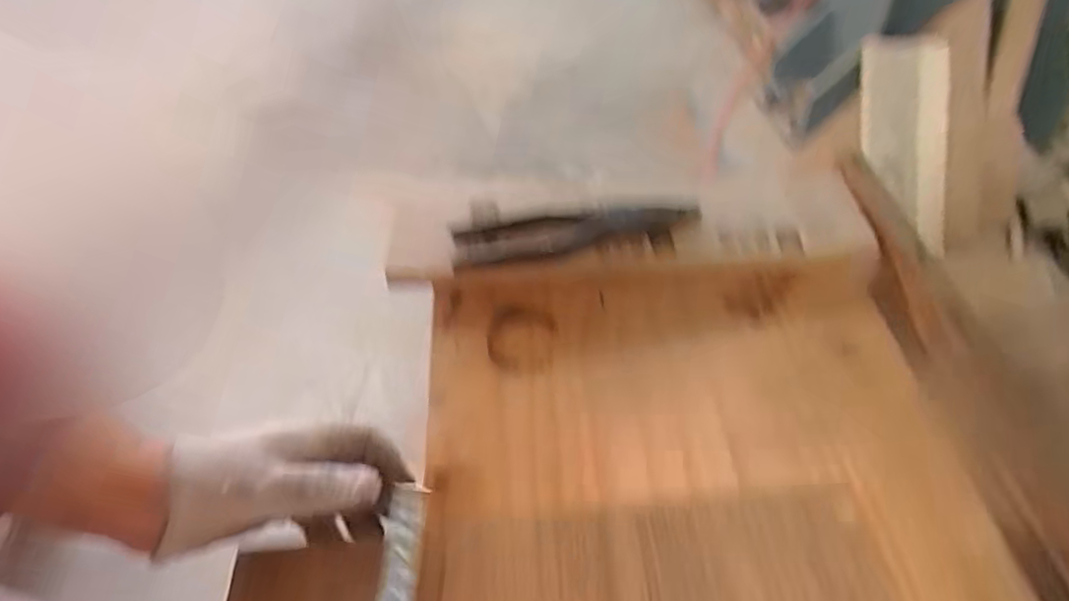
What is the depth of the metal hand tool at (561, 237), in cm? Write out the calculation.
Edge pixels: (456, 249), (700, 215)
Actual size across the line of sight ≈ 19.2 cm
Apparent size = √((700 - 456)² + (249 - 215)²) = 246 px
Focal length ≈ 660 px
Distance = focal length · actual size / apparent size = 660 · 19.2 / 246 = 51.5 cm
